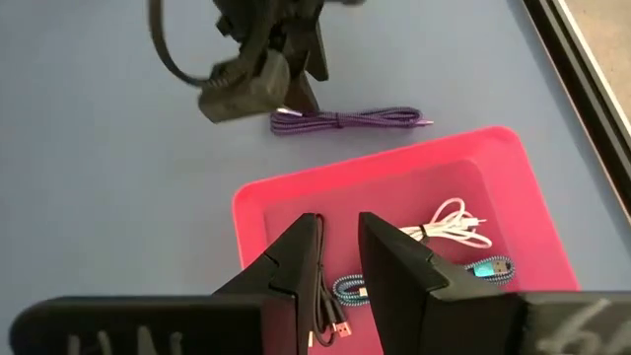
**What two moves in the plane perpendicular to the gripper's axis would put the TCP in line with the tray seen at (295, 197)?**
Left by 3.1 cm, then down by 8.4 cm.

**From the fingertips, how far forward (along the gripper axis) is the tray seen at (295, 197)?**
21.4 cm.

